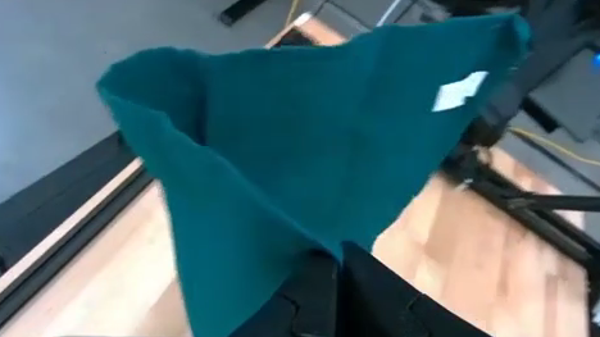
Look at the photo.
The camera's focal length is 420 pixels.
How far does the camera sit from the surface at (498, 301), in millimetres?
656 mm, roughly.
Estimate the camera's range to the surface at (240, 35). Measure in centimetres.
Roughly 212.9 cm.
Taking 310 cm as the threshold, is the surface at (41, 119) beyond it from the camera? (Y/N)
N
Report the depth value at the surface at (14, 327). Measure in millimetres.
About 379 mm.
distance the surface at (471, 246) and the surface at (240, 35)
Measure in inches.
It's about 68.7 in.
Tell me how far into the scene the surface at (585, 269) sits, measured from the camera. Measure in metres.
About 0.794 m from the camera.
